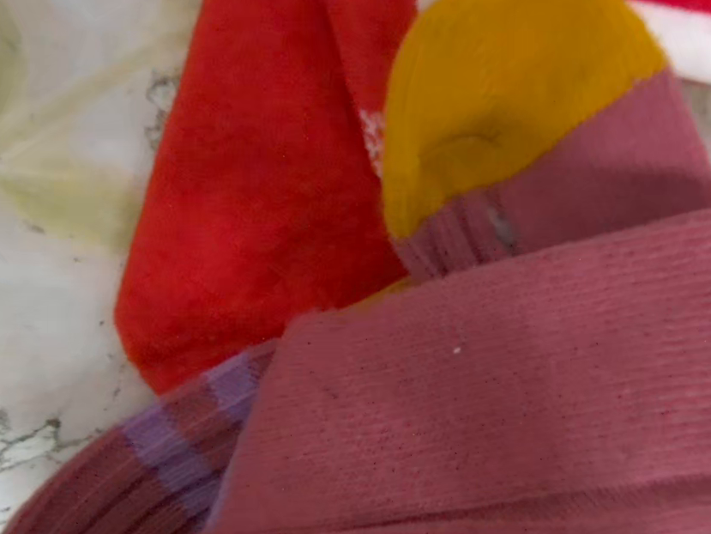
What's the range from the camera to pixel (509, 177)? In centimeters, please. It's about 11.3 cm away.
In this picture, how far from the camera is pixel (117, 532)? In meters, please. I'd estimate 0.127 m.
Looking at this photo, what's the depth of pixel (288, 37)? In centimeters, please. Its depth is about 12.7 cm.
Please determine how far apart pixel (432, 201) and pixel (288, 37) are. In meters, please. 0.043 m or so.
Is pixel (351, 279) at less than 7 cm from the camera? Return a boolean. false
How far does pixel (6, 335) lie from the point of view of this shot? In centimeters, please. It's about 13.7 cm away.
